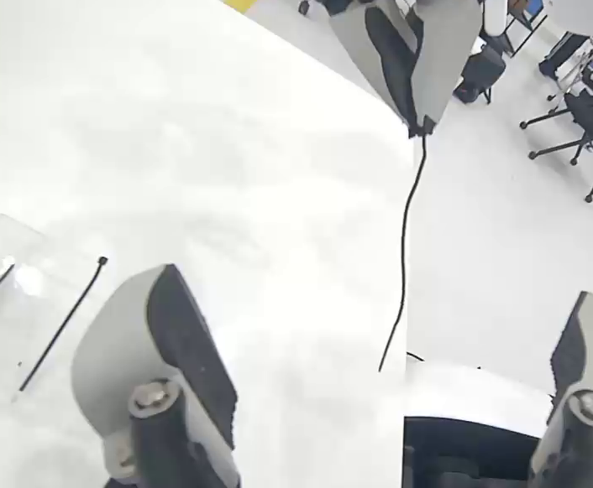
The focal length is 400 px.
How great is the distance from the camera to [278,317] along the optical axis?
14.12 inches

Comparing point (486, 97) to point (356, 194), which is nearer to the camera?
point (356, 194)

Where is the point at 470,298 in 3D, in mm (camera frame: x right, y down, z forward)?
(700, 217, 1529)

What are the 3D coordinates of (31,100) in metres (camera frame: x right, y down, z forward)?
(-0.227, -0.124, 0.397)

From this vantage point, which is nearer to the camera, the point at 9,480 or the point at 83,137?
the point at 9,480

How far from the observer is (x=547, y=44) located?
405.8 centimetres

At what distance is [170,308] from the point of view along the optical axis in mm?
101

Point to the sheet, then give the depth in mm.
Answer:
[2,347], 271 mm

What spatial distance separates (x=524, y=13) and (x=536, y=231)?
2.685 m

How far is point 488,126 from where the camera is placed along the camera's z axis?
251.3 cm

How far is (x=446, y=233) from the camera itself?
1.708m

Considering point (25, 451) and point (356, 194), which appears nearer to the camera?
point (25, 451)

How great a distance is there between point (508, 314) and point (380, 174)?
132.8 centimetres

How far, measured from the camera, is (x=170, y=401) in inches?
3.19

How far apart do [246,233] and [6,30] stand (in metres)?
0.298

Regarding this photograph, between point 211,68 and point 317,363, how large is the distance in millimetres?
388

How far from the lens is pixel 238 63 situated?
1.855 feet

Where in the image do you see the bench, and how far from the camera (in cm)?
(85, 87), 43.2 cm

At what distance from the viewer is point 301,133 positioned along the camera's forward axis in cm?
53.0
